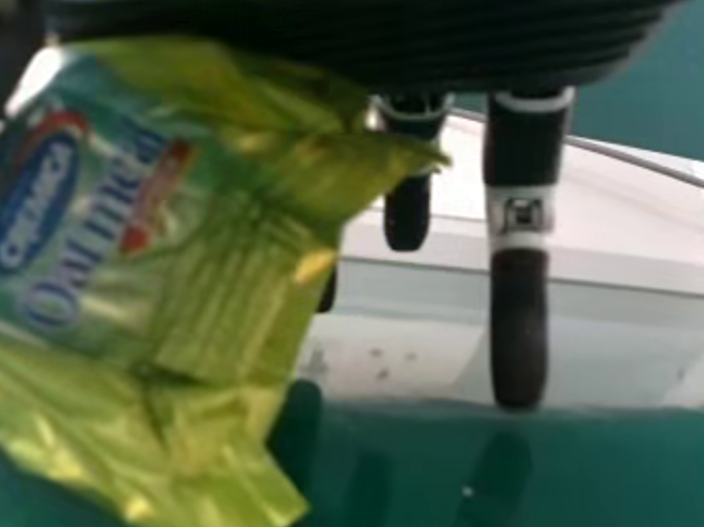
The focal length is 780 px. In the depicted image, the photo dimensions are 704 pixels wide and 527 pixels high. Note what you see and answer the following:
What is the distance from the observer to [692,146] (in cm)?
56.8

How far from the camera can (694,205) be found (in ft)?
1.650

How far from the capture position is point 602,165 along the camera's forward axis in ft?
1.658

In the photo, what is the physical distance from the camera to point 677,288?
466mm

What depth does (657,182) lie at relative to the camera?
0.508m

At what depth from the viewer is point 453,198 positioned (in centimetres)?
44.7
